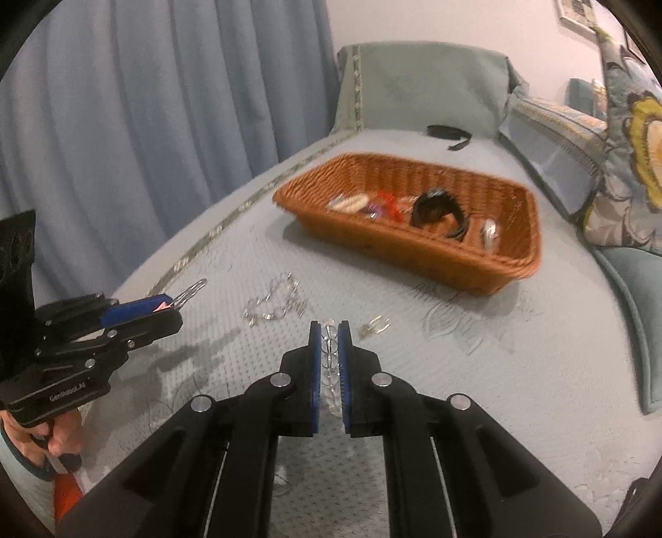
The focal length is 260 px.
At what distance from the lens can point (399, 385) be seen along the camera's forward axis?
0.077m

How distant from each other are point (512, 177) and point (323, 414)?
630 millimetres

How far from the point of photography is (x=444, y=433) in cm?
6.1

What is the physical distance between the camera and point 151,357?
0.674 ft

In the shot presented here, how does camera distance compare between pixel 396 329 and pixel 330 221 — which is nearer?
pixel 396 329

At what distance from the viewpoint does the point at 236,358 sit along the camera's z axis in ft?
0.659

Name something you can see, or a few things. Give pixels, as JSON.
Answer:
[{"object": "clear bead bracelet", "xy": [331, 373]}]

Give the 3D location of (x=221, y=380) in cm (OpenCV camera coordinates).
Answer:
(-9.1, 9.3, 18.5)

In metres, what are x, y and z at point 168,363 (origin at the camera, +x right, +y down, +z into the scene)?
(-0.158, 0.092, 0.199)

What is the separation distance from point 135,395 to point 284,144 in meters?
0.869

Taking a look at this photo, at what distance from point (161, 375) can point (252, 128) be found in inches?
29.34

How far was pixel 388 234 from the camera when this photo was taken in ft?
0.676

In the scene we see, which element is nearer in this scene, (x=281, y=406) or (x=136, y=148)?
(x=281, y=406)

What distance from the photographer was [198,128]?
544mm

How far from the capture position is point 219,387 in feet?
0.590

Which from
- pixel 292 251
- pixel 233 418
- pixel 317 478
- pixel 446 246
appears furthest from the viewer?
pixel 292 251

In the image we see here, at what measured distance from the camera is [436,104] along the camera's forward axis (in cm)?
84.5

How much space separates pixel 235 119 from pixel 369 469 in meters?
0.778
